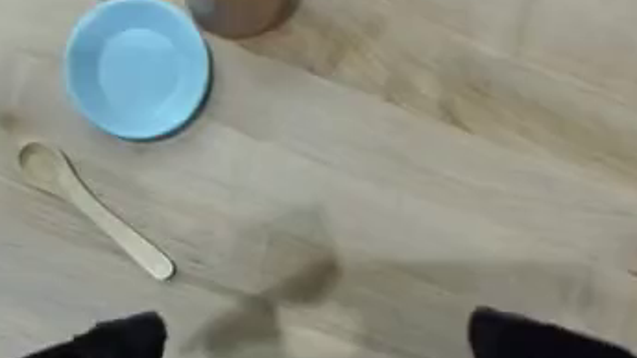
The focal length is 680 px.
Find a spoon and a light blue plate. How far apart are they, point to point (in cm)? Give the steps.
Spoon: pixel (47, 167), depth ~ 38.1 cm
Light blue plate: pixel (137, 52), depth ~ 38.1 cm
Gap across the image ~ 8.2 cm
Depth gap = 38.1 - 38.1 = 0.0 cm
Distance = sqrt(gap across the image**2 + depth gap**2) = sqrt(8.2**2 + 0.0**2) = 8.2 cm
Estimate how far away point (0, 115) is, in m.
0.38
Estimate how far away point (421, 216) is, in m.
0.39
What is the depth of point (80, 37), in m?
0.37
